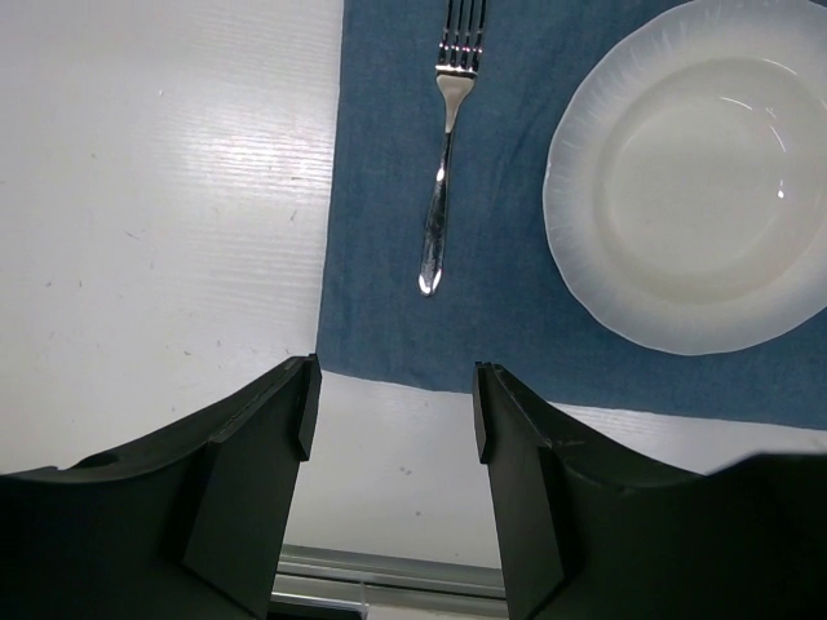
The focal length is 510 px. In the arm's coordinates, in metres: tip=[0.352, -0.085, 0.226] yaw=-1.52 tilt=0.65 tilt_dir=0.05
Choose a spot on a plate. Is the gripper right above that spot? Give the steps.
Plate: at (685, 196)
Where the gripper would land: (406, 270)
Gap right in the picture: about 0.183 m
Gap up in the picture: about 0.052 m
Picture right, in the arm's axes = (cos(yaw), sin(yaw)) = (cos(-1.52), sin(-1.52)) = (0.051, -0.999)
Picture up, in the arm's axes = (-sin(yaw), cos(yaw)) = (0.999, 0.051)
Move = gap right * picture right + gap up * picture up = 0.183 * (0.051, -0.999) + 0.052 * (0.999, 0.051) = (0.061, -0.180) m
Target = tip + move = (0.352, -0.085) + (0.061, -0.180) = (0.413, -0.265) m
Length of the move = sqrt(0.061^2 + (-0.180)^2) = 0.190 m
Lined up (within 0.02 m)? 0.190 >= 0.02, so no
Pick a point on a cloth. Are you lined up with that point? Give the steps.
Cloth: at (504, 309)
Where the gripper would land: (406, 270)
Gap right in the picture: about 0.068 m
Gap up in the picture: about -0.026 m
Picture right, in the arm's axes = (cos(yaw), sin(yaw)) = (cos(-1.52), sin(-1.52)) = (0.051, -0.999)
Picture up, in the arm's axes = (-sin(yaw), cos(yaw)) = (0.999, 0.051)
Move = gap right * picture right + gap up * picture up = 0.068 * (0.051, -0.999) + (-0.026) * (0.999, 0.051) = (-0.023, -0.069) m
Target = tip + move = (0.352, -0.085) + (-0.023, -0.069) = (0.329, -0.154) m
Length of the move = sqrt((-0.023)^2 + (-0.069)^2) = 0.073 m
Lined up (within 0.02 m)? 0.073 >= 0.02, so no
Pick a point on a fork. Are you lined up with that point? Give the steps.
Fork: at (460, 45)
Where the gripper would land: (406, 270)
Gap right in the picture: about 0.033 m
Gap up in the picture: about 0.142 m
Picture right, in the arm's axes = (cos(yaw), sin(yaw)) = (cos(-1.52), sin(-1.52)) = (0.051, -0.999)
Picture up, in the arm's axes = (-sin(yaw), cos(yaw)) = (0.999, 0.051)
Move = gap right * picture right + gap up * picture up = 0.033 * (0.051, -0.999) + 0.142 * (0.999, 0.051) = (0.144, -0.026) m
Target = tip + move = (0.352, -0.085) + (0.144, -0.026) = (0.496, -0.111) m
Length of the move = sqrt(0.144^2 + (-0.026)^2) = 0.146 m
Lined up (within 0.02 m)? 0.146 >= 0.02, so no
